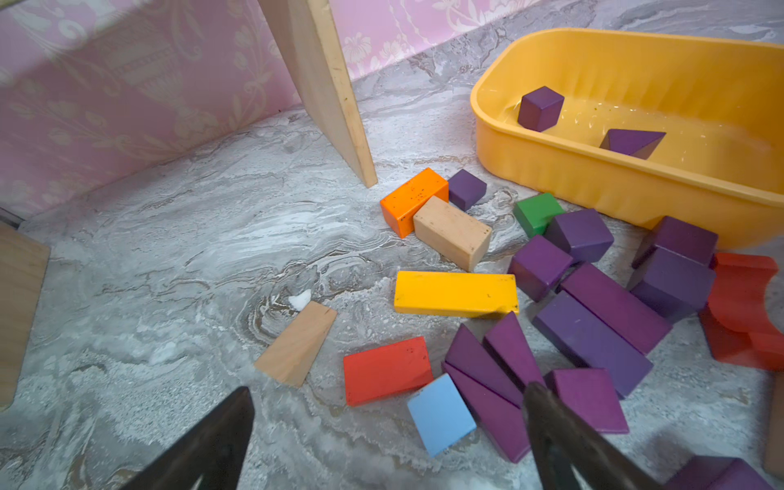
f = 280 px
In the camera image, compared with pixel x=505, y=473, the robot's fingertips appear higher.
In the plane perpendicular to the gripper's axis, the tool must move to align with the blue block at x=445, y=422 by 3 centimetres right and 7 centimetres down.
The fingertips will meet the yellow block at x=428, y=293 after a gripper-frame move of 3 centimetres right, 4 centimetres down and 11 centimetres forward.
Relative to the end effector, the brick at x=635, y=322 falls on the right.
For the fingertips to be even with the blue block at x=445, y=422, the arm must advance 3 centimetres.
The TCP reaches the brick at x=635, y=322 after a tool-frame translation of 16 centimetres right, 4 centimetres down and 7 centimetres forward.
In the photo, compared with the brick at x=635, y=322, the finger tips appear lower.
